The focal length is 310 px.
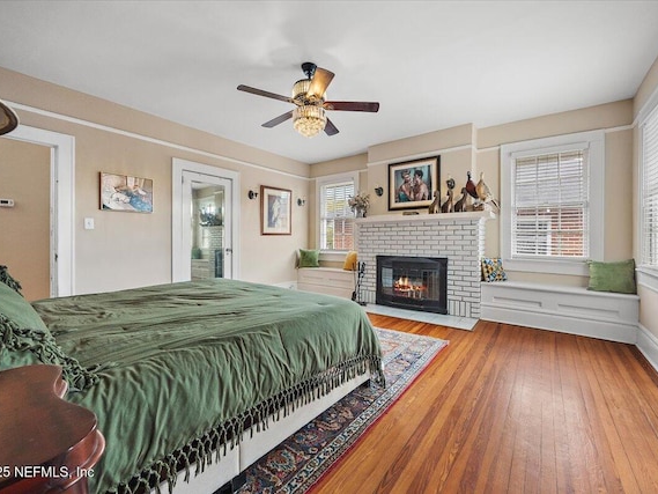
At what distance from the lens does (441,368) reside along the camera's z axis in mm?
2608

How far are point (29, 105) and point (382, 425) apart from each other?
13.9 feet

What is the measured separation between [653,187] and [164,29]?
4.52 metres

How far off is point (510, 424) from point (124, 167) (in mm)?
4527

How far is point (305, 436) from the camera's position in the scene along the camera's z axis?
173cm

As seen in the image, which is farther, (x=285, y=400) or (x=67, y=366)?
(x=285, y=400)

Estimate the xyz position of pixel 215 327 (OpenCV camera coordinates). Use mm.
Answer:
(-558, 401, 1536)

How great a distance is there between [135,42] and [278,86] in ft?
4.07

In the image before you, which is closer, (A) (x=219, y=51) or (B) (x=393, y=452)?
(B) (x=393, y=452)

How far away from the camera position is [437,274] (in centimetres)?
435

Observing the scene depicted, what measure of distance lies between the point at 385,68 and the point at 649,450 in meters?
3.24

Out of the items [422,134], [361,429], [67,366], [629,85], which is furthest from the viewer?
[422,134]

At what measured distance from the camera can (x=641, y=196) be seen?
311 centimetres

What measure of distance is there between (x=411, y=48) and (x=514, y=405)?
283 centimetres

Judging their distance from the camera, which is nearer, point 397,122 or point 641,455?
point 641,455

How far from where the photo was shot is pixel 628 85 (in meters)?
3.10

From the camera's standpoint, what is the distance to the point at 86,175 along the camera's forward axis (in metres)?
3.46

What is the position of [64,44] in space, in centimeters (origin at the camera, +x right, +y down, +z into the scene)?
(-217, -167, 258)

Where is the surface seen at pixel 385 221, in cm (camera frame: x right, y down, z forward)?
(91, -40, 484)

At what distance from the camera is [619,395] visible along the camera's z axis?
6.94ft

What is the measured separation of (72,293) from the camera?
3323mm

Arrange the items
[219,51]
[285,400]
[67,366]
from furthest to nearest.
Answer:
1. [219,51]
2. [285,400]
3. [67,366]

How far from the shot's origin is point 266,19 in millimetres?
2251
